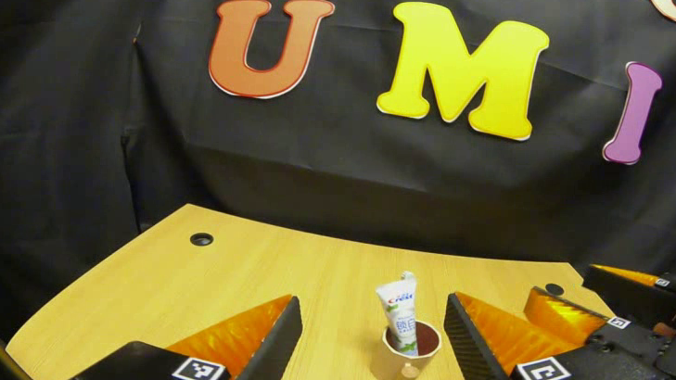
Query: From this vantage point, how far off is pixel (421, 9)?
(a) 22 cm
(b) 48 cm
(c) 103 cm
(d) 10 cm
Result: (b)
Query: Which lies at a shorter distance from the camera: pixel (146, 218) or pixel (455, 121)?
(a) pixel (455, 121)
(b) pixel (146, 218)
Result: (a)
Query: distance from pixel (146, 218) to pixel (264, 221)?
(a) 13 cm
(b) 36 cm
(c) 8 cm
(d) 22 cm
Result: (b)
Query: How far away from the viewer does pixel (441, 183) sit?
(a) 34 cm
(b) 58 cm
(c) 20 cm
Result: (b)
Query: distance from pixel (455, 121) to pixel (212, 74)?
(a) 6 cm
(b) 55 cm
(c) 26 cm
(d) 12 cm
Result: (b)
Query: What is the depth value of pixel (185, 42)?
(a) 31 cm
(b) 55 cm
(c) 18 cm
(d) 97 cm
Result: (b)
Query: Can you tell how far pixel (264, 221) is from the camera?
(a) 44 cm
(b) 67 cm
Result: (b)
